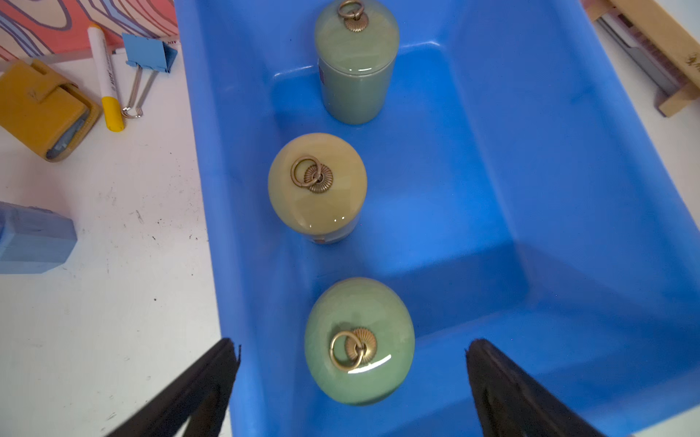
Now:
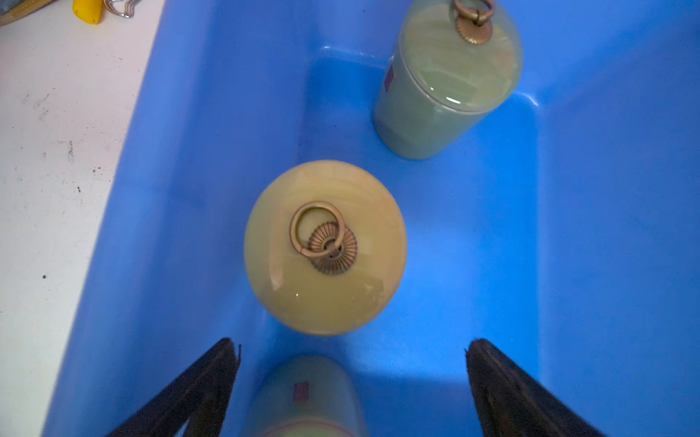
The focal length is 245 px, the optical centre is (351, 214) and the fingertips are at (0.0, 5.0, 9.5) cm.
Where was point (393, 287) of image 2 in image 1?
[360, 192]
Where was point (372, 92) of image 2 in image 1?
[318, 89]
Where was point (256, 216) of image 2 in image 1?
[271, 181]
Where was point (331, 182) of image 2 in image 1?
[305, 144]
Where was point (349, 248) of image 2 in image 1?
[327, 174]
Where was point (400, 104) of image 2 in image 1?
[336, 89]
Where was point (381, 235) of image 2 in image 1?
[344, 162]
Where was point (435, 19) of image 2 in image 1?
[332, 27]
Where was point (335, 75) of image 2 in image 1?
[289, 88]
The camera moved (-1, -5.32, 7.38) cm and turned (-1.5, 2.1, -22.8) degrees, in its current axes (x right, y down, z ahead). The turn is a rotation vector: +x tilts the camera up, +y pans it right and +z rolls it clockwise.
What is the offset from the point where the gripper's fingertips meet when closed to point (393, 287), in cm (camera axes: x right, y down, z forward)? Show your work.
Same point in image 1: (360, 192)
Lens distortion: small
Without the rotation = (360, 192) rotated by (1.5, -2.1, 22.8) degrees = (360, 189)
Shift in y = 189 − 287 = -98 px
Pixels from centre = 189 − 214 = -25 px
Depth = (focal length × move down − pixels from centre × move ahead) / shift = (245 × (-5.32) − (-25) × 7.38) / (-98) = (-1303.4 − (-184.5)) / (-98) = -1118.9 / (-98) = 11.4 cm
Right of the camera ≈ 1.9 cm
Down from the camera ≈ 3.2 cm
From the fingertips = (right, down, depth) − fingertips = (1.9, 3.2, 11.4) − (0.0, 5.0, 9.5) = (1.9, -1.8, 1.9) cm
Is that point where the fingertips would close? no
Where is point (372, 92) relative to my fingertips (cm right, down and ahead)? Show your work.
Same point in image 1: (318, 89)
Lens distortion: small, but non-square pixels can throw off triangulation
Depth by eye ≈ 23.1 cm
Right of the camera ≈ 2.0 cm
Down from the camera ≈ -10.8 cm
From the fingertips = (right, down, depth) − fingertips = (2.0, -10.8, 23.1) − (0.0, 5.0, 9.5) = (2.0, -15.8, 13.6) cm
Is that point where the fingertips would close? no
